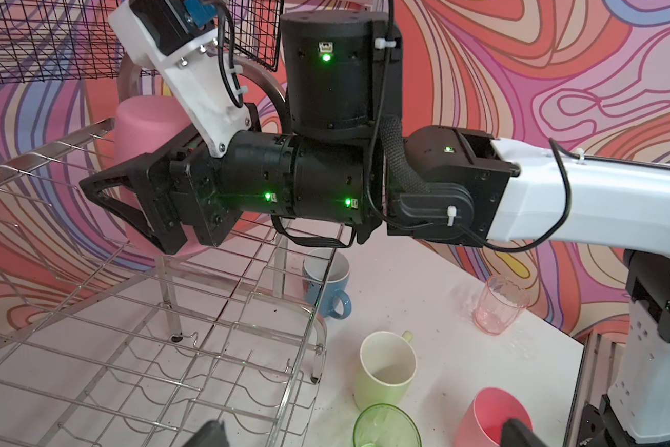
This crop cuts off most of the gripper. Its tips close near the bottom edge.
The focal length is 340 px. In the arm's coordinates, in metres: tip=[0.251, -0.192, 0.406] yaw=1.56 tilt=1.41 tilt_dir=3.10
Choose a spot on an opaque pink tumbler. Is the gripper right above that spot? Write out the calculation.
Opaque pink tumbler: at (145, 124)
Going straight down, the gripper lands: below the image
Gap right in the image ~ -0.150 m
Gap up in the image ~ 0.193 m
Image right, in the arm's axes = (cos(yaw), sin(yaw)) = (cos(1.56), sin(1.56)) = (0.011, 1.000)
Image up, in the arm's axes = (-sin(yaw), cos(yaw)) = (-1.000, 0.011)
Move = gap right * image right + gap up * image up = -0.150 * (0.011, 1.000) + 0.193 * (-1.000, 0.011) = (-0.195, -0.148) m
Goal = tip + move = (0.251, -0.192) + (-0.195, -0.148) = (0.056, -0.340) m
Distance to move = sqrt((-0.195)**2 + (-0.148)**2) = 0.245 m
Lined up (within 0.02 m)? 0.245 >= 0.02, so no
